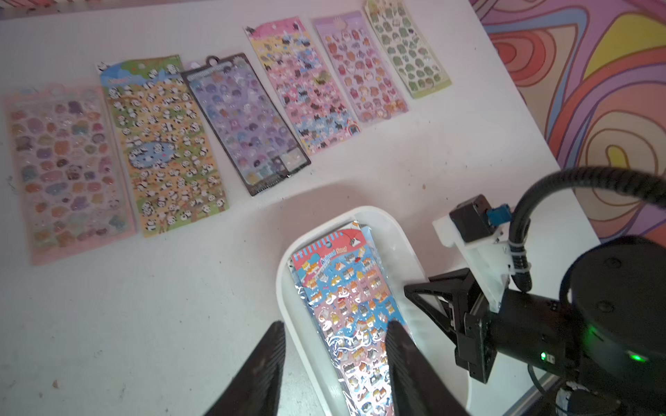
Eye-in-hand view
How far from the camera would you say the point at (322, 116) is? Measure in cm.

It's 35.9cm away.

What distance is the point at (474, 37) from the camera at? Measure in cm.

I'd say 48.3cm.

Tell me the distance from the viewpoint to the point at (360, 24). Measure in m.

Its depth is about 0.417m.

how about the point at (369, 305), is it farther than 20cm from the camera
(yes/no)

Yes

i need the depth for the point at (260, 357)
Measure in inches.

Looks like 2.9in.

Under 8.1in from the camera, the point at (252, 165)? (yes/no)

No

